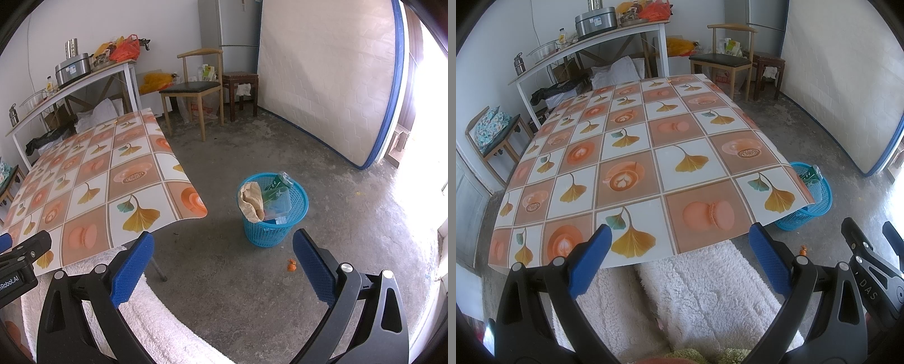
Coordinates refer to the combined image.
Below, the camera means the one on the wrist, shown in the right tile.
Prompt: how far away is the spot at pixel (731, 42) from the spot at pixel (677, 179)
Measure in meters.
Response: approximately 2.124 meters

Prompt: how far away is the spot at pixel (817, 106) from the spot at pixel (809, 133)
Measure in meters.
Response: approximately 0.371 meters

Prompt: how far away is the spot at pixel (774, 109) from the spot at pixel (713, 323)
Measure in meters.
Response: approximately 1.615 meters

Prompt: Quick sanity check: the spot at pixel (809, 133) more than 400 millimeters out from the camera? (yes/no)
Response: yes

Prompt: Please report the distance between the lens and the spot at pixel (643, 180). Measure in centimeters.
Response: approximately 24.4 centimeters

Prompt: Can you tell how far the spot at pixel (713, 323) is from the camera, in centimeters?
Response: approximately 14.3 centimeters

